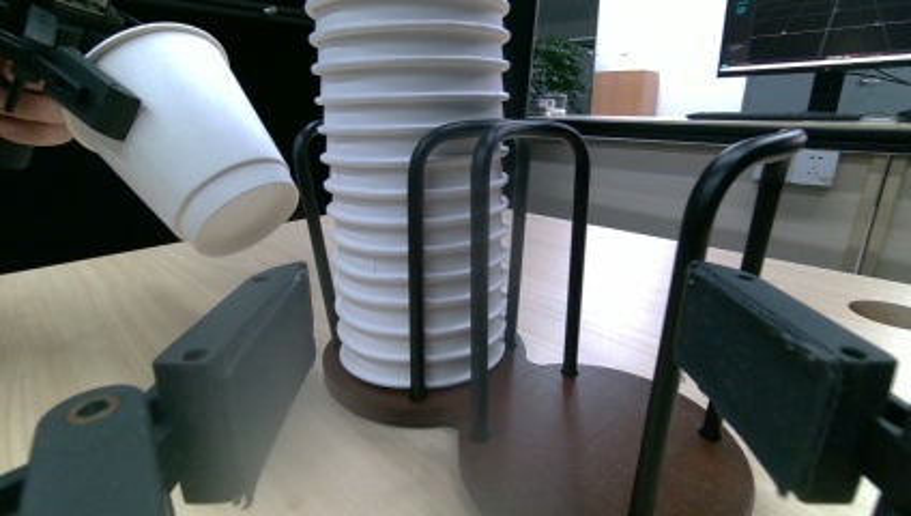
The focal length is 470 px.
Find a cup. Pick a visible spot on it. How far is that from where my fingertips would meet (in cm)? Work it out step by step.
Where the fingertips would meet: at (491, 284), depth ≈ 11.2 cm
Cup: at (198, 160), depth ≈ 21.5 cm
Ahead = object depth − fingertip depth = 21.5 − 11.2 = 10.3 cm
Right of the fingertips ≈ -12.7 cm
Down from the fingertips ≈ -5.2 cm
Distance = √(ahead² + right² + down²) = √(10.3² + (-12.7)² + (-5.2)²) = 17.2 cm
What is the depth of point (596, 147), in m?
1.590
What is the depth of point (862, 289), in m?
0.362
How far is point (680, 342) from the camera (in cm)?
9.6
